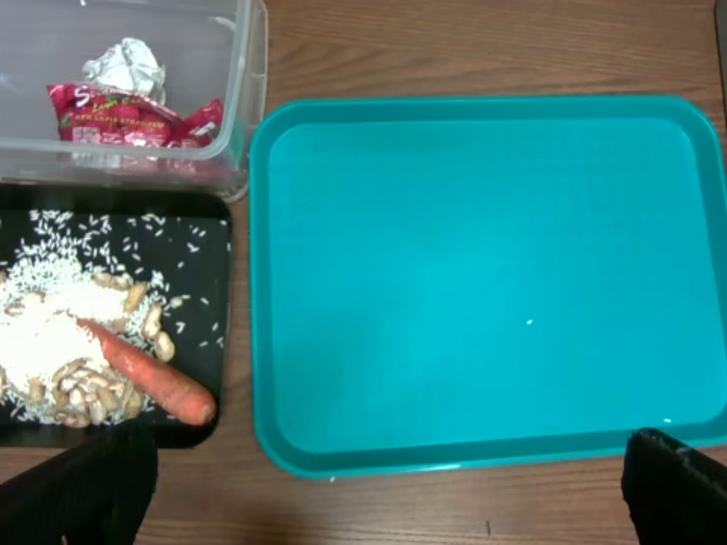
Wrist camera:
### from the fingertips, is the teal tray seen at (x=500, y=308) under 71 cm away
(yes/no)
yes

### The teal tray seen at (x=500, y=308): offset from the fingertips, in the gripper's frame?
right 9.0 cm / down 13.4 cm / forward 28.6 cm

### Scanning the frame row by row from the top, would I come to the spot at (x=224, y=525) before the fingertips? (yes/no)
no

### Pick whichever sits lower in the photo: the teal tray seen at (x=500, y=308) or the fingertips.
the fingertips

